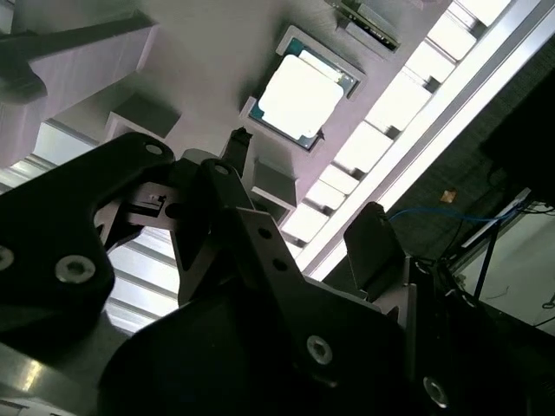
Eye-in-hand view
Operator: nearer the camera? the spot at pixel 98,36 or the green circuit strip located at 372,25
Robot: The spot at pixel 98,36
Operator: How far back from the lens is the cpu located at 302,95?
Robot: 8.3 inches
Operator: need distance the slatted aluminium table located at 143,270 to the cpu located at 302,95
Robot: 8.6 inches
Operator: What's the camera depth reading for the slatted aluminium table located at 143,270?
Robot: 12.5 inches
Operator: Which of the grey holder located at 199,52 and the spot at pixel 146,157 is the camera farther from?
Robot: The grey holder located at 199,52
